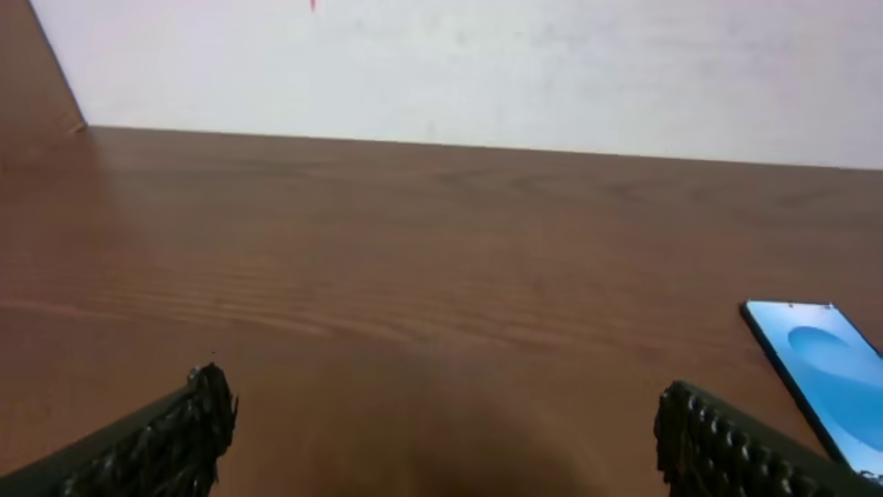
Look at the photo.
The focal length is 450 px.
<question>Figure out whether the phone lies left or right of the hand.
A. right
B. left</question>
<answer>A</answer>
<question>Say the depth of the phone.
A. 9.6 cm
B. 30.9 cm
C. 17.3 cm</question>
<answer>B</answer>
